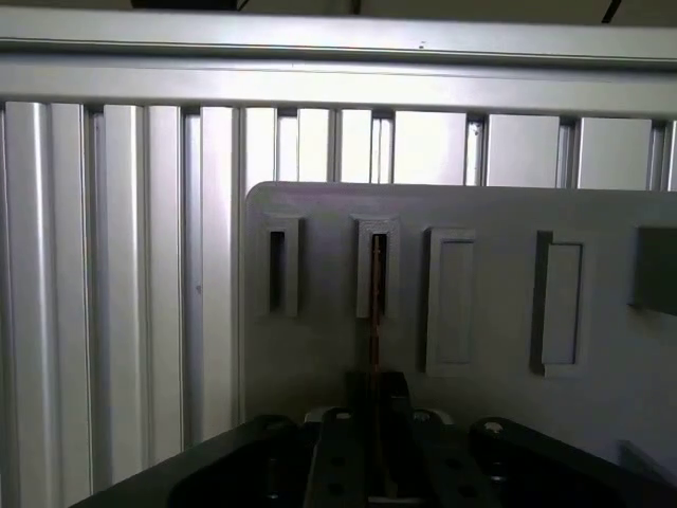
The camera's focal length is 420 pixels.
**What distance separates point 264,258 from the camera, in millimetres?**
I'd estimate 150 millimetres.

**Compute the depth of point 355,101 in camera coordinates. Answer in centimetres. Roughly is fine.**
It's 17 centimetres away.

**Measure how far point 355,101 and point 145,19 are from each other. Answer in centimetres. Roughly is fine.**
Looks like 9 centimetres.

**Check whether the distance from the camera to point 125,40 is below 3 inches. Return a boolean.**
false

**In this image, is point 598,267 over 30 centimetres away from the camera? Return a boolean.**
false

